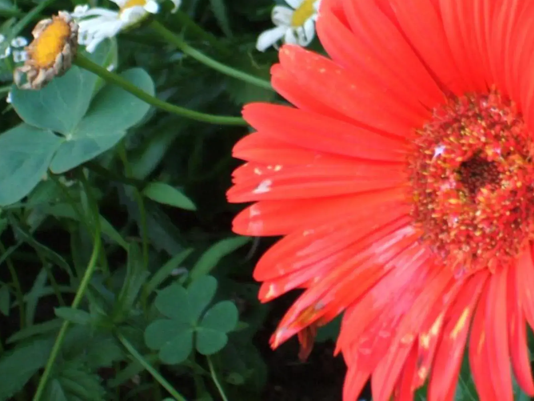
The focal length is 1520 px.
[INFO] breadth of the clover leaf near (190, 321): 0.021 meters.
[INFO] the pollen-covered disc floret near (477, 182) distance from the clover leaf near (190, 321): 0.088 meters.
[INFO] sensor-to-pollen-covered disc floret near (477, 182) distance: 0.309 meters.
